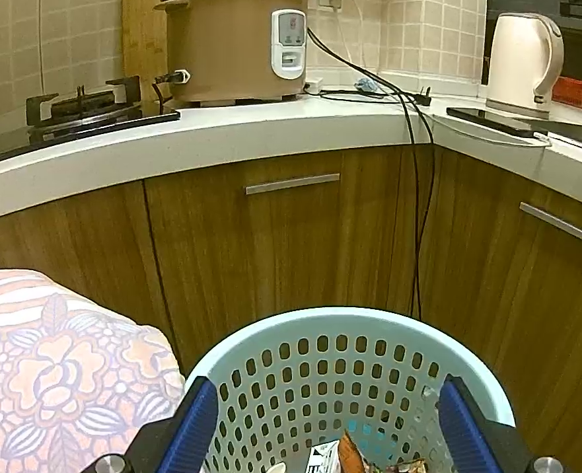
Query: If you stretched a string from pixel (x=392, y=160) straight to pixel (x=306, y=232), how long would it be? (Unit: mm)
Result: 178 mm
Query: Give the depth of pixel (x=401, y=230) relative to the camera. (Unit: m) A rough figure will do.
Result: 0.67 m
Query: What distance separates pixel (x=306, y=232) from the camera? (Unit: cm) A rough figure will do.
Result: 61 cm
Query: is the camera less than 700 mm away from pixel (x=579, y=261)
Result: Yep
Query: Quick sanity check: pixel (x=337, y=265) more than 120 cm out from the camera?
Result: Nope
